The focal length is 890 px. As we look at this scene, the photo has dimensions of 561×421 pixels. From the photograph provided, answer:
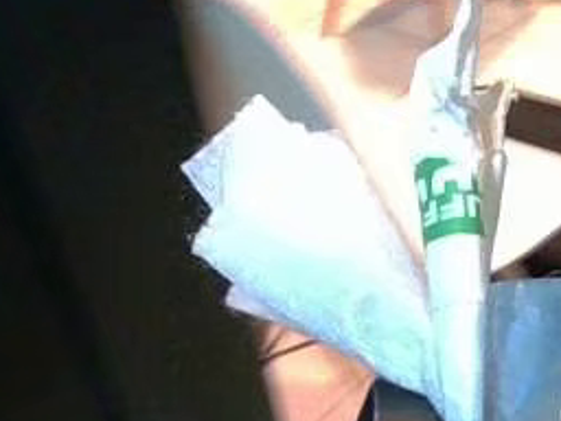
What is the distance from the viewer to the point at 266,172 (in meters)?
0.125

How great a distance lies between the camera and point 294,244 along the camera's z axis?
11.2cm

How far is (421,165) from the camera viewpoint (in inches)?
4.07

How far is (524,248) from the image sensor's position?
3.274 ft

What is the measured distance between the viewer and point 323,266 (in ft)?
0.350

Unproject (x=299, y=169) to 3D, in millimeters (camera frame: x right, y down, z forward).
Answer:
(3, -5, 122)

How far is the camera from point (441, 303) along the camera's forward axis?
0.092 metres

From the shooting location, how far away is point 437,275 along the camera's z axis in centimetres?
9.4

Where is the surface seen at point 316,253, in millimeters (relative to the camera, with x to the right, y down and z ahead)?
(4, 5, 109)

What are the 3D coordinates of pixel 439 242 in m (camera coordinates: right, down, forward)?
(0.017, 0.003, 0.094)

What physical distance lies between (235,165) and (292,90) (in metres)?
0.607

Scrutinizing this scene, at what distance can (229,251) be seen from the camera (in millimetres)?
121

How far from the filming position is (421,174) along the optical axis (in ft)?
0.336
